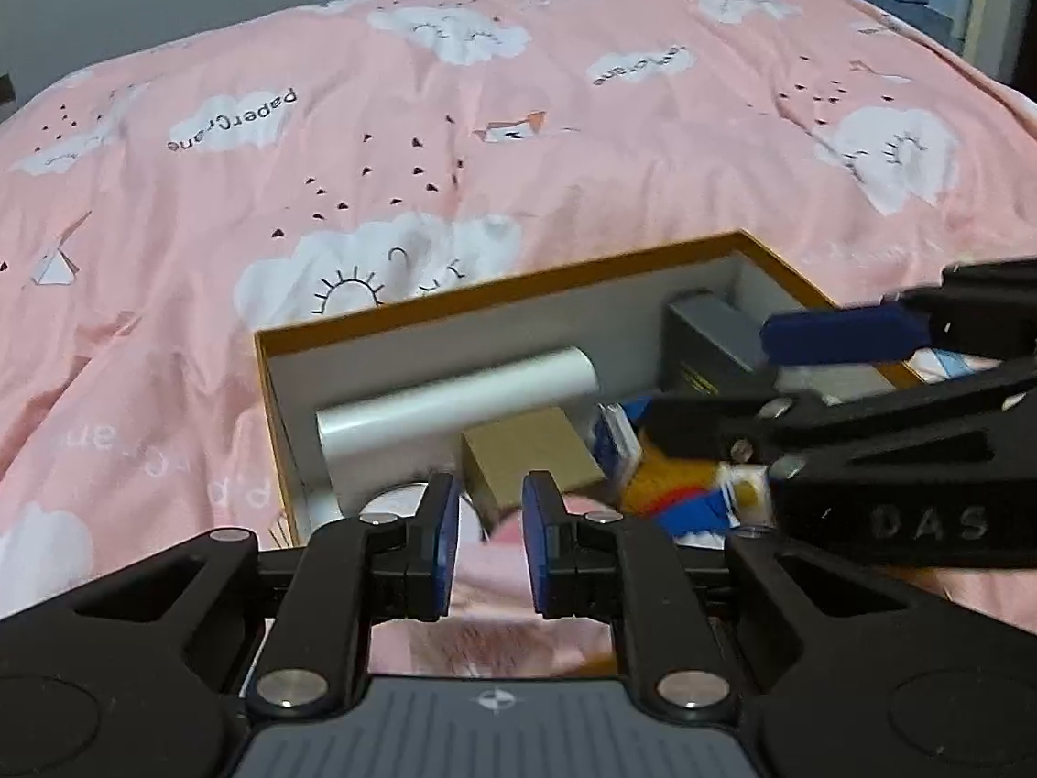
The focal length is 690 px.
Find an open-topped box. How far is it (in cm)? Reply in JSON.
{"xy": [492, 301], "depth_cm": 36.8}
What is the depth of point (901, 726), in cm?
4.8
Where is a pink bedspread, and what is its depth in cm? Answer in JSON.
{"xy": [400, 155], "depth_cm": 65.9}
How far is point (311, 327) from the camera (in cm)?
33.5
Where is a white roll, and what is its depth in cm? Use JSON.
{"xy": [464, 398], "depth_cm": 37.5}
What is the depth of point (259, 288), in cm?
49.3
